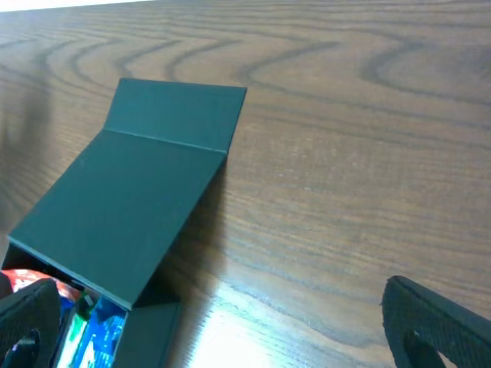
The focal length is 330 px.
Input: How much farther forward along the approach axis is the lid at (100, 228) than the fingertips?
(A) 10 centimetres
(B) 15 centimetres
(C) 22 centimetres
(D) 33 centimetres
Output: C
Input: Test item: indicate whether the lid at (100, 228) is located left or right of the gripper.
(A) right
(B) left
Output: B
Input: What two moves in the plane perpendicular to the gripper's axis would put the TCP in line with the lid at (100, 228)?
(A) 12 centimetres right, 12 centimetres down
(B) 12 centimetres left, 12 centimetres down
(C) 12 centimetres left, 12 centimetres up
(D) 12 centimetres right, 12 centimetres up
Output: B
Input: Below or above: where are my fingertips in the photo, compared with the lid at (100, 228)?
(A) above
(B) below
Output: B
